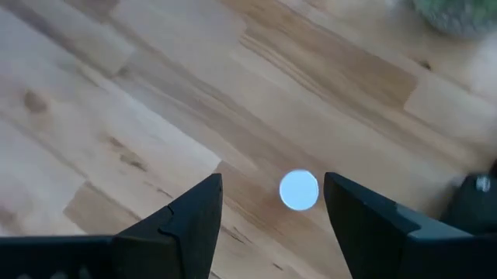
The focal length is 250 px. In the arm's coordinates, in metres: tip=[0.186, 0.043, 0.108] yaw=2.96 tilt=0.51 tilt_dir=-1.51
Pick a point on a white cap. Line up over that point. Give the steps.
White cap: pixel (299, 188)
Where the gripper would land: (283, 179)
Gap right in the picture ~ 0.011 m
Gap up in the picture ~ -0.005 m
Picture right, in the arm's axes = (cos(yaw), sin(yaw)) = (cos(2.96), sin(2.96)) = (-0.984, 0.181)
Picture up, in the arm's axes = (-sin(yaw), cos(yaw)) = (-0.181, -0.984)
Move = gap right * picture right + gap up * picture up = 0.011 * (-0.984, 0.181) + (-0.005) * (-0.181, -0.984) = (-0.010, 0.007) m
New position = tip + move = (0.186, 0.043) + (-0.010, 0.007) = (0.176, 0.050) m
Length of the move = sqrt((-0.010)**2 + 0.007**2) = 0.012 m
Lined up before the move (within 0.02 m)? 0.012 < 0.02, so yes
